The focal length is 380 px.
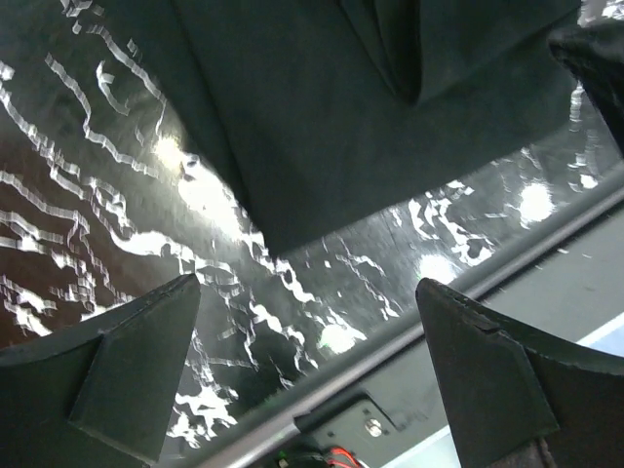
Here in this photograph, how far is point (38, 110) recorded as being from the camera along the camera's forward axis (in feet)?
0.693

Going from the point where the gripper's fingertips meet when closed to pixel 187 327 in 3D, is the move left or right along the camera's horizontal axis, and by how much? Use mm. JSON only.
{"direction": "left", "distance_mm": 43}

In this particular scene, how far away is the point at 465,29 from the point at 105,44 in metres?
0.197

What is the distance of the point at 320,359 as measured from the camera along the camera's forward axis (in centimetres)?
32.7

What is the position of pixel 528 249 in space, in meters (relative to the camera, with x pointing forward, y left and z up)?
(0.326, -0.186, -0.010)

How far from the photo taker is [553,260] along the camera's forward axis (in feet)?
1.097

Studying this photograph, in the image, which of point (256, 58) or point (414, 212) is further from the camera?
point (414, 212)

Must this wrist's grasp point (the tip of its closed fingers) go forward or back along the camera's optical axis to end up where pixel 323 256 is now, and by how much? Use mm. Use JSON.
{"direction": "forward", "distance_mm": 137}

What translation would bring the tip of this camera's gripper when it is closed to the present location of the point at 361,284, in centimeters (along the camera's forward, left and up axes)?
(15.5, -4.0, -1.8)

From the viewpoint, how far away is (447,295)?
0.405 ft

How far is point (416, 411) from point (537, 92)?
11.85 inches

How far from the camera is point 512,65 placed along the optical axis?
24.7 centimetres

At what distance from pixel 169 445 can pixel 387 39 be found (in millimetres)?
361

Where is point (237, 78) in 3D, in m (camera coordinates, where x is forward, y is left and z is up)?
(0.223, 0.045, 0.094)

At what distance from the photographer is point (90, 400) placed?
77 millimetres

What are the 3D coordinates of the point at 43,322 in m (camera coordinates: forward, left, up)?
(0.263, 0.189, -0.059)

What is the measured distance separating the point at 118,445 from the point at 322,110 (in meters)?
0.205

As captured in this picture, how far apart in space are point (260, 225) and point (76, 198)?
0.115 meters

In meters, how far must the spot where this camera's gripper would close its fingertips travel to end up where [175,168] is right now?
0.139

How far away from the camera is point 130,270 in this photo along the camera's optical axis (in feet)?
0.854

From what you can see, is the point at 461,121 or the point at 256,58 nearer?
the point at 256,58

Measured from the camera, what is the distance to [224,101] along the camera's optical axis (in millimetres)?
227

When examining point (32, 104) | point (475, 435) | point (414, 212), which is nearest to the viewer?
point (475, 435)

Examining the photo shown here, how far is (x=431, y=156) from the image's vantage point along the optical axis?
0.267 metres

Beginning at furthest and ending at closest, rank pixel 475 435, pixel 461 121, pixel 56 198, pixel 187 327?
pixel 461 121 > pixel 56 198 > pixel 187 327 > pixel 475 435

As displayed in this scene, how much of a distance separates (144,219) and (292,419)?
0.233m

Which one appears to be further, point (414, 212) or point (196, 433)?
point (196, 433)
